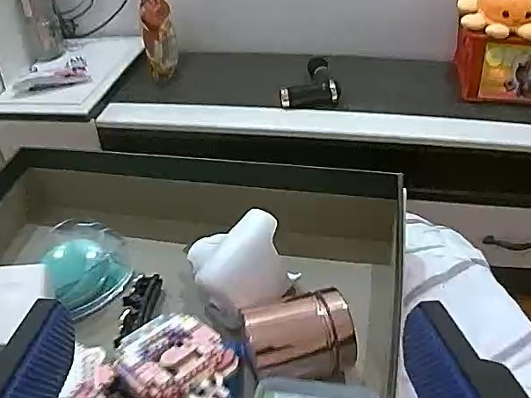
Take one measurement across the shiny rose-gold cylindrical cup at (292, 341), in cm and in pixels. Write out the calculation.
Real span ≈ 5.2 cm
Edge pixels: (252, 352), (353, 326)
Span in the image = sqrt((353 - 252)^2 + (352 - 326)^2) = 104 px
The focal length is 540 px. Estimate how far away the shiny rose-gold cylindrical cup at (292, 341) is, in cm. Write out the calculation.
Depth = focal length * real span / span in the image = 540 * 5.2 / 104 = 27.0 cm
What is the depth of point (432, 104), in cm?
111.0
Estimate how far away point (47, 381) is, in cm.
10.0
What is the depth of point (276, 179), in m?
0.352
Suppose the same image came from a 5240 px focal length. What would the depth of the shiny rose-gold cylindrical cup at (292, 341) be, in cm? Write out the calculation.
Depth = focal length * real span / span in the image = 5240 * 5.2 / 104 = 262.0 cm
